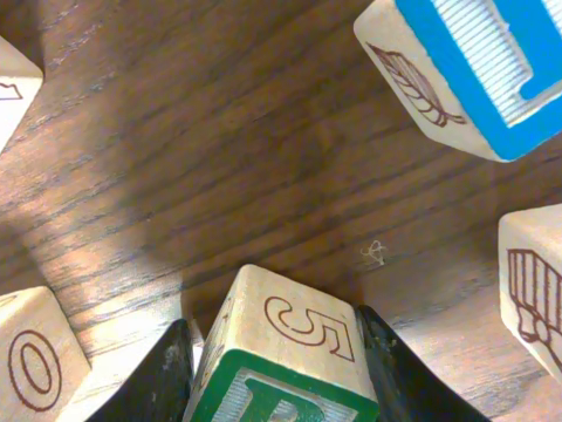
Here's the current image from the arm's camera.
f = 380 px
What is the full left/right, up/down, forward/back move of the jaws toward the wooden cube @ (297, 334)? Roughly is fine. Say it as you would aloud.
right by seven millimetres, then up by eighteen millimetres, then back by fourteen millimetres

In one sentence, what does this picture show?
It shows several wooden toy blocks with printed or engraved designs on a dark wood-grain surface, with one block between the dark fingers of a gripper.

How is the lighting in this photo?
The scene is brightly lit, with glare on the surface near the bottom and shadows elsewhere.

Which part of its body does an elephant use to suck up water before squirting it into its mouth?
An elephant uses its trunk.

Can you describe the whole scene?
Light wooden blocks are spread around the edges of a dark brown wood-grain surface, leaving the middle mostly bare. One with a green face and a number 5 sits between dark gripper fingers at the bottom, while another with a bright blue face is at the top right. Parts of other blocks show at the left and right edges, with outlined designs on their sides.

